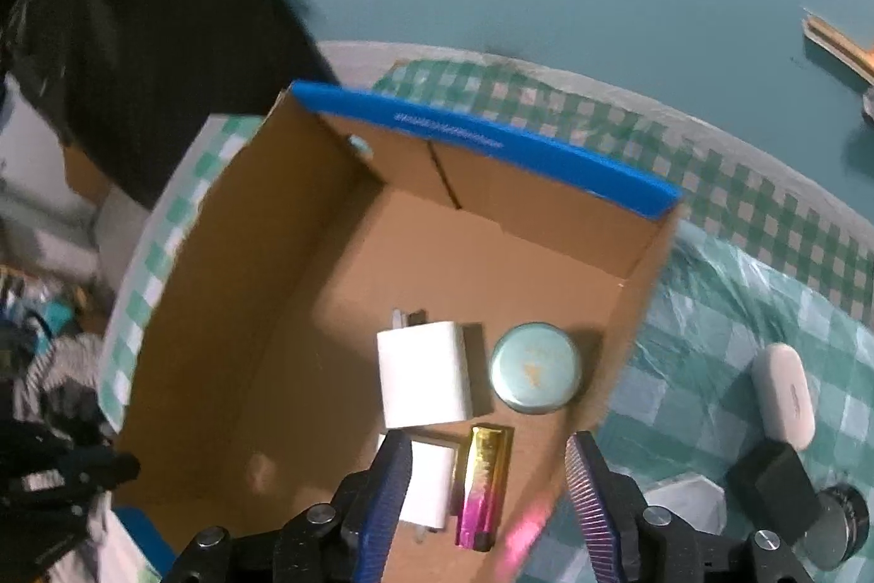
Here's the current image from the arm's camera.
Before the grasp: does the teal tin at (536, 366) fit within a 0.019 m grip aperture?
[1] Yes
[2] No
[2]
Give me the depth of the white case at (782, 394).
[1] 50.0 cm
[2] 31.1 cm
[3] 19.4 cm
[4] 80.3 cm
[3]
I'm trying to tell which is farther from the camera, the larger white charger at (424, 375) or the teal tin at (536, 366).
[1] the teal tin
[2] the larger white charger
[2]
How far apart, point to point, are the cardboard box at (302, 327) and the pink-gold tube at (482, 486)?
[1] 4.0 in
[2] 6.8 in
[2]
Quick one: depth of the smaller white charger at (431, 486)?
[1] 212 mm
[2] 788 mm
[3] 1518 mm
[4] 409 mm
[1]
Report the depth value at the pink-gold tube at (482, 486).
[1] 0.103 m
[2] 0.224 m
[2]
